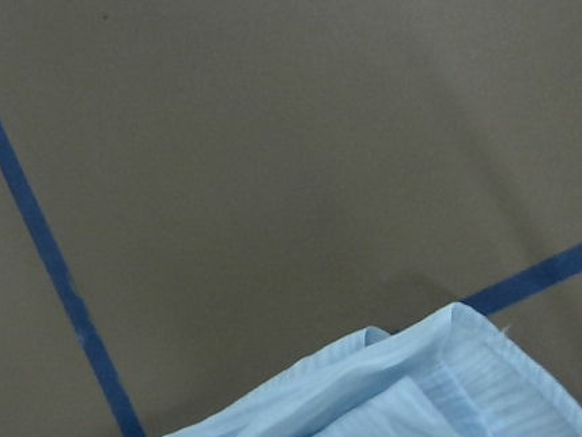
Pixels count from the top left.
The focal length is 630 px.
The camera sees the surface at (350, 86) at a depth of 26 cm.
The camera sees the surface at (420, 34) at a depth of 25 cm.
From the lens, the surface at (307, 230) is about 26 cm away.
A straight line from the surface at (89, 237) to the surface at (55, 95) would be 7 cm long.
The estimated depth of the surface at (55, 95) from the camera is 28 cm.
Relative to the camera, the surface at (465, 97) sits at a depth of 25 cm.
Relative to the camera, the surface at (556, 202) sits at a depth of 24 cm.
